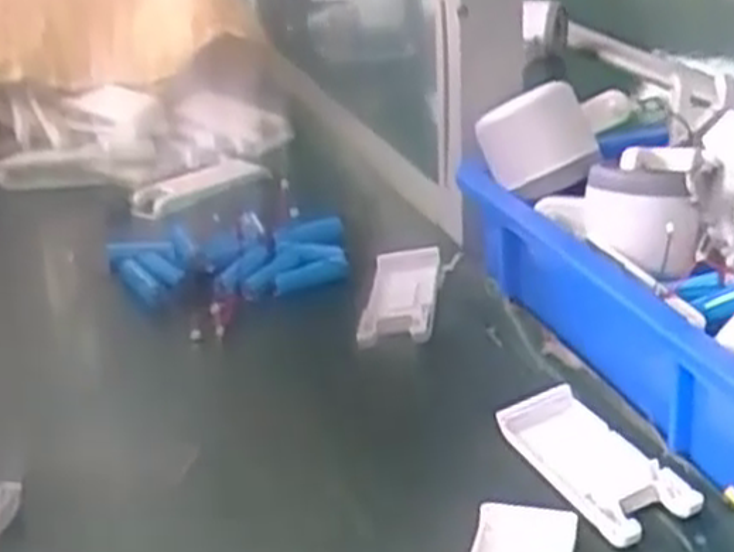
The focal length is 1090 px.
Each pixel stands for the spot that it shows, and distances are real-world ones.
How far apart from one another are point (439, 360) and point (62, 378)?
0.208 metres

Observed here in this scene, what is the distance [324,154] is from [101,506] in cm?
42.4

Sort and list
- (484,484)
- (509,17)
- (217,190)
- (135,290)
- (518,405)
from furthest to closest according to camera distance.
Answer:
(217,190) > (135,290) > (509,17) > (518,405) > (484,484)

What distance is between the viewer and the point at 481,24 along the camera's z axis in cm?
62.9

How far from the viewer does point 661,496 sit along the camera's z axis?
43.9 cm

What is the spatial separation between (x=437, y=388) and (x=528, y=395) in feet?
0.178

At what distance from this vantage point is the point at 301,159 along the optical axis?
0.850 m

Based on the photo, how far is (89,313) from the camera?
0.662 metres

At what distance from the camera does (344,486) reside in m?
0.469

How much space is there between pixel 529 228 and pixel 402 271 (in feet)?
0.339

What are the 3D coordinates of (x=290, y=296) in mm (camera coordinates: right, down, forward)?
(-46, 12, 658)

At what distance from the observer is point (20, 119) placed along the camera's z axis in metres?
0.887

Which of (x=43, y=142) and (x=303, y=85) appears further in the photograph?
(x=303, y=85)

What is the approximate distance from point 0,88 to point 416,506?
61.8cm

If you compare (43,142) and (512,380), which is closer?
(512,380)

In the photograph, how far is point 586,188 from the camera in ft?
1.862

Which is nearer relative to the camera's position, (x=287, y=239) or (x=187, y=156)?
(x=287, y=239)

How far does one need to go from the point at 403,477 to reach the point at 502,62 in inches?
11.94

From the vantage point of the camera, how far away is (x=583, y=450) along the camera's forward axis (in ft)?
1.574

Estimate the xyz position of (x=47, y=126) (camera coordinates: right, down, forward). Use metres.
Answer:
(-0.256, -0.120, 0.885)

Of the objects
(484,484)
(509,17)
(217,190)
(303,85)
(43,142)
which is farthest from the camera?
(303,85)

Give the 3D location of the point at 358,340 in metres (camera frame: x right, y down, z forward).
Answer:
(-0.005, 0.035, 0.597)

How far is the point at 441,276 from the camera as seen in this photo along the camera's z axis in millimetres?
665
